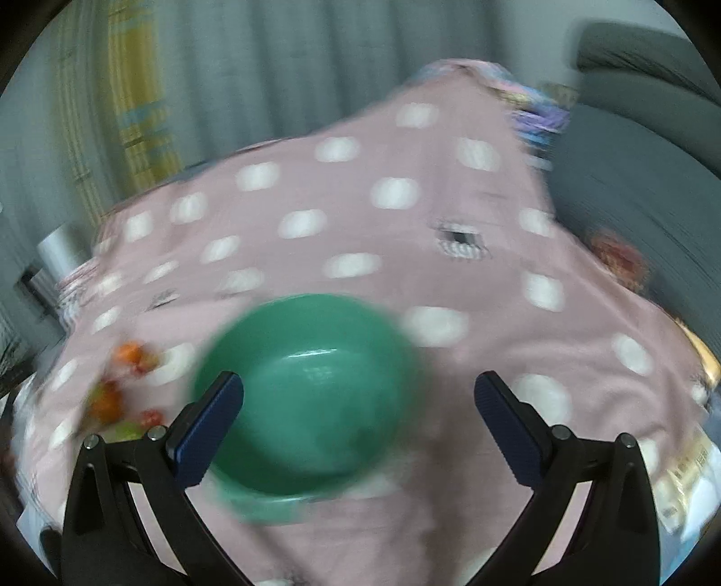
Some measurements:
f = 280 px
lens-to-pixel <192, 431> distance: 6.7 cm.
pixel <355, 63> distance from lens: 76.3 cm.
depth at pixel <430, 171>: 47.3 cm.
